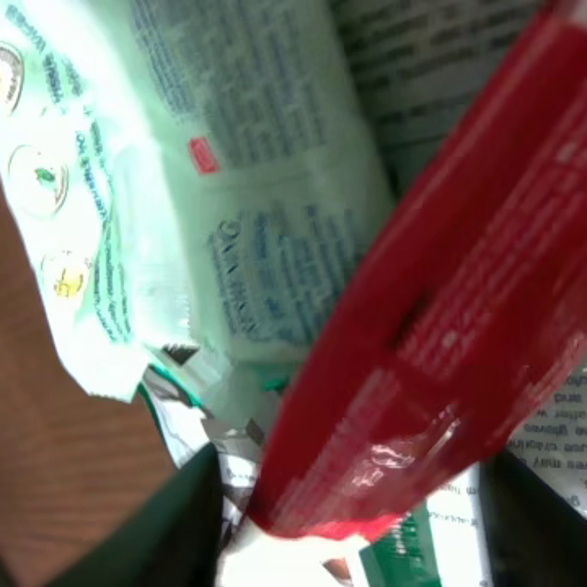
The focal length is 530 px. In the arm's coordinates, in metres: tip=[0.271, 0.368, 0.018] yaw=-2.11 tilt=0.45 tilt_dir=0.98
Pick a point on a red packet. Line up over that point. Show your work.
Red packet: at (504, 255)
Where the gripper would land: (338, 485)
Offset right in the picture ≈ 0.024 m
Offset up in the picture ≈ 0.049 m
Picture right, in the arm's axes = (cos(yaw), sin(yaw)) = (cos(-2.11), sin(-2.11)) = (-0.513, -0.858)
Picture up, in the arm's axes = (-sin(yaw), cos(yaw)) = (0.858, -0.513)
Move = offset right × picture right + offset up × picture up = 0.024 × (-0.513, -0.858) + 0.049 × (0.858, -0.513) = (0.030, -0.046) m
New position = tip + move = (0.271, 0.368) + (0.030, -0.046) = (0.301, 0.322) m
Length of the move = √(0.030² + (-0.046)²) = 0.055 m
Lined up to begin with (within 0.02 m)? 0.055 ≥ 0.02, so no
